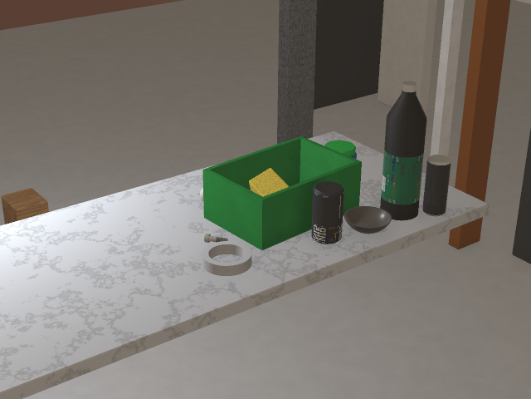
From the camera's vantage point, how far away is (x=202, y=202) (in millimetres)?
2124

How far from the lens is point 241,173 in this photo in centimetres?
207.3

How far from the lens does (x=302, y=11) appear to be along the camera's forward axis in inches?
145.38

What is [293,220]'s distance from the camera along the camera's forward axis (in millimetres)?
1956

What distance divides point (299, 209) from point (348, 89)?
302.1cm

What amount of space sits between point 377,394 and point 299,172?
828 millimetres

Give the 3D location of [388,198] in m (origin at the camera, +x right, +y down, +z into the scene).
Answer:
(0.278, -0.003, 2.039)

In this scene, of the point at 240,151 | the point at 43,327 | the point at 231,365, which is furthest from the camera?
the point at 240,151

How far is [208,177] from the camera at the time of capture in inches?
78.47

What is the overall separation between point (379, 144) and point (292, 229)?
248.7 centimetres

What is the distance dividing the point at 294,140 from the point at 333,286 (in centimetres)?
115.4

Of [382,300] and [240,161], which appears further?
[382,300]

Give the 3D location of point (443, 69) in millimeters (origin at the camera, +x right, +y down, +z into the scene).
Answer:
(700, -511, 3556)

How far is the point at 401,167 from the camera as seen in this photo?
199.3cm

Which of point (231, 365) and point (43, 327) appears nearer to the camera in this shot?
point (43, 327)

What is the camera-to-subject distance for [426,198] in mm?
2058

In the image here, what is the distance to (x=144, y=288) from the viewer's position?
178.3 centimetres
